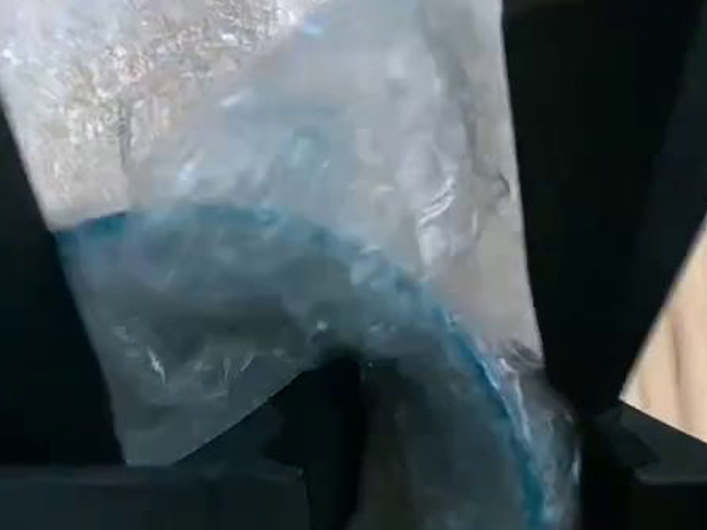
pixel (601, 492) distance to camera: 6.0 cm
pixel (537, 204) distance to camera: 5.4 cm
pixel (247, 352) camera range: 9.0 cm
